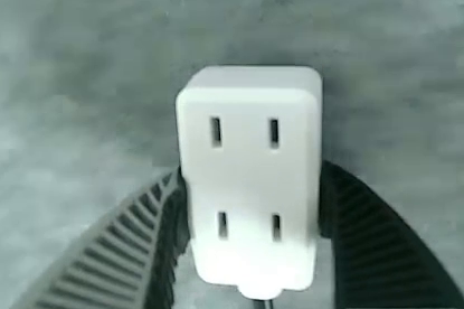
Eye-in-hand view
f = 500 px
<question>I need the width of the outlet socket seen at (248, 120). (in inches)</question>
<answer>1.1 inches</answer>
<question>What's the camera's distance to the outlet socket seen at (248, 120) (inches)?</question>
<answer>4.1 inches</answer>
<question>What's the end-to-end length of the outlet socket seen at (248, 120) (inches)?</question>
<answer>2.0 inches</answer>
